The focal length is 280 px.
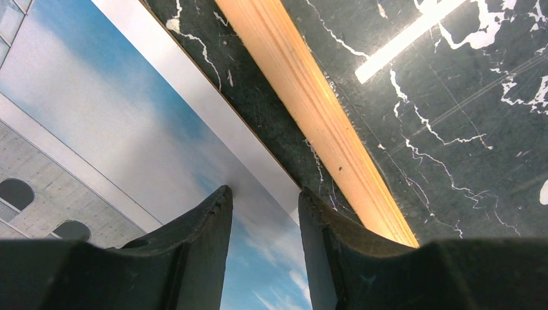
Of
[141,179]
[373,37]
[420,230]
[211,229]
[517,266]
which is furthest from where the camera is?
[420,230]

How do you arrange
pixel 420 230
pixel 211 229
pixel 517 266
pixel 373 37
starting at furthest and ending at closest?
1. pixel 420 230
2. pixel 373 37
3. pixel 211 229
4. pixel 517 266

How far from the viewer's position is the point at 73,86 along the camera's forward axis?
0.124 metres

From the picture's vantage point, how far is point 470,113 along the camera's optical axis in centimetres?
13.7

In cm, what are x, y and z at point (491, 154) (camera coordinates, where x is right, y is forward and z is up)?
(11.9, 14.8, 0.2)

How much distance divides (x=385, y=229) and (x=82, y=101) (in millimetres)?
169

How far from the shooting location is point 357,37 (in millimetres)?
121

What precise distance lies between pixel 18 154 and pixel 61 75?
0.165ft

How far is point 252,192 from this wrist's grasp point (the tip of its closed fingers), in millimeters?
7

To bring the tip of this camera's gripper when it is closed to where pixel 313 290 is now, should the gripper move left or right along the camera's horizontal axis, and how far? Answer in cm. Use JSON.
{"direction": "right", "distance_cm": 1.9}

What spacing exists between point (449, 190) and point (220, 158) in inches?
5.10

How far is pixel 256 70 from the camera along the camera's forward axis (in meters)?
0.125

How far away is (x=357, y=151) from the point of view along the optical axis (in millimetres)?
131

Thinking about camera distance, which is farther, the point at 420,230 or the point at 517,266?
the point at 420,230

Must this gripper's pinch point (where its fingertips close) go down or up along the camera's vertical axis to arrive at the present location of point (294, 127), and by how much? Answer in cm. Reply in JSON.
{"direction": "up", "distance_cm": 3.3}

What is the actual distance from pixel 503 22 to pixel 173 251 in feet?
0.516

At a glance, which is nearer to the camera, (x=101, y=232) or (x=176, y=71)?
(x=176, y=71)

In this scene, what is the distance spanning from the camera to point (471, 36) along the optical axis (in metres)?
0.122

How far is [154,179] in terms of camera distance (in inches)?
5.75

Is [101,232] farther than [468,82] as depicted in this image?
Yes

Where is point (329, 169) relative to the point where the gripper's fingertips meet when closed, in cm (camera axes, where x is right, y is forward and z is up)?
(3.3, -0.9, 1.2)

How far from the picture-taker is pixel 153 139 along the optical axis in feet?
0.448

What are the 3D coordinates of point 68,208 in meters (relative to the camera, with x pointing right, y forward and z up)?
(-0.111, 0.152, -0.028)

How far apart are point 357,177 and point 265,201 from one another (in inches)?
1.99

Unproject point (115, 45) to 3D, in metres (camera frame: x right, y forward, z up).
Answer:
(-0.065, 0.117, 0.048)

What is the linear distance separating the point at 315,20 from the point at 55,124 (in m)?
0.129

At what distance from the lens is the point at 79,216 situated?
6.09 inches
